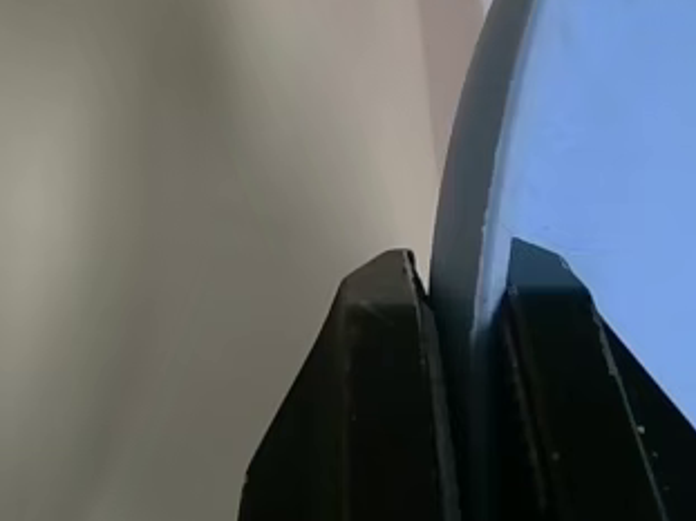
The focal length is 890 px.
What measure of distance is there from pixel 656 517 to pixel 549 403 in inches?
0.43

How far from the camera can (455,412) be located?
0.075m

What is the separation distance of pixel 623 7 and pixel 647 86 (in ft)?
0.042

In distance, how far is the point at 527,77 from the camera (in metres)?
0.079

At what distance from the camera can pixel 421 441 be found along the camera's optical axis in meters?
0.065

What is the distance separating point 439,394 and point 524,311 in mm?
11

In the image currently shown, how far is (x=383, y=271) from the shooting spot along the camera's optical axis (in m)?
0.083

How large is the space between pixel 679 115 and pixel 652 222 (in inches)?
0.73

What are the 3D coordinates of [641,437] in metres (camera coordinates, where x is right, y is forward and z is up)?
(0.022, 0.067, -0.013)

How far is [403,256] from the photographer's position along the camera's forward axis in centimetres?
8.7

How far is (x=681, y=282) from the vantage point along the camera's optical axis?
5.39 inches

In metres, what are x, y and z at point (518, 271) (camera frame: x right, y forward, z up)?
(0.015, 0.080, -0.001)

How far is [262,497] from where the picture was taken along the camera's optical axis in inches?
2.54

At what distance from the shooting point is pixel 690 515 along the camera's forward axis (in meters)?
0.063

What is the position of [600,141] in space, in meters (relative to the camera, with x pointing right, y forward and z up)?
(0.035, 0.123, 0.017)

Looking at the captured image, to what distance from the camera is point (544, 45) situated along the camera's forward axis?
8.1 cm
